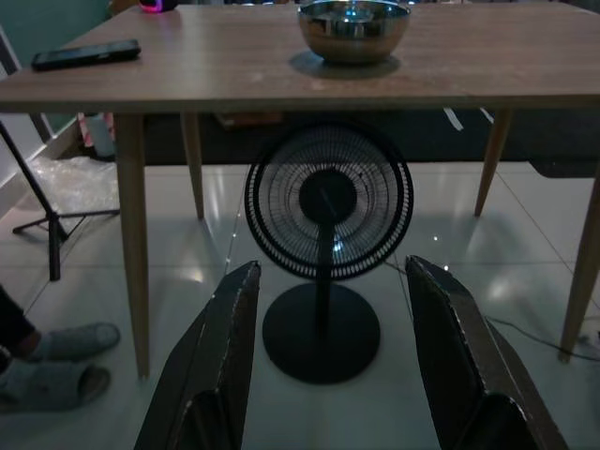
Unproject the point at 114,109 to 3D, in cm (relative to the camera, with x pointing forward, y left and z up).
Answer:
(51.1, 25.2, 15.6)

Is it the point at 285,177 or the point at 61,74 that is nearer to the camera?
the point at 61,74

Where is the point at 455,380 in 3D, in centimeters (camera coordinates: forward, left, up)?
(7.4, -2.9, -3.0)

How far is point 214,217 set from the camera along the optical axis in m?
1.450

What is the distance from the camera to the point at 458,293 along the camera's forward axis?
0.086 metres

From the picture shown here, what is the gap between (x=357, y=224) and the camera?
2.547 feet

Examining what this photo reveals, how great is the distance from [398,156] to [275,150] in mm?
241

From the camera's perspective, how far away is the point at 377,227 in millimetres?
774

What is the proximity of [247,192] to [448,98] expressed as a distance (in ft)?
1.336

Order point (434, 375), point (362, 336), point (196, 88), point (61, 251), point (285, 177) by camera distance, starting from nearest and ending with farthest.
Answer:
point (434, 375)
point (196, 88)
point (285, 177)
point (362, 336)
point (61, 251)

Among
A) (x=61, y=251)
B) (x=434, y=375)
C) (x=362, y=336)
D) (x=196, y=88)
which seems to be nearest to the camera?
(x=434, y=375)

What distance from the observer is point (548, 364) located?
0.990m

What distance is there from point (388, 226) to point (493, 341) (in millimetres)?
702

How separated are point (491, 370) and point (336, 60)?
598 mm

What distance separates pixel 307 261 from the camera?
75.9 cm

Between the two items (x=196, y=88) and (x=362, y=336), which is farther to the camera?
(x=362, y=336)

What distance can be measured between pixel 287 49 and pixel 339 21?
0.451 ft

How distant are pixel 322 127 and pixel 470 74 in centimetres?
27.6

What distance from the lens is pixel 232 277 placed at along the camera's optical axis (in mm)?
96

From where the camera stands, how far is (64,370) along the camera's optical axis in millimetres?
894

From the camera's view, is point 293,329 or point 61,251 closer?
point 293,329

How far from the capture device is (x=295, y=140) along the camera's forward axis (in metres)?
0.739

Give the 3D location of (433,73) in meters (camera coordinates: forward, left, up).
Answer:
(0.561, -0.190, 0.223)
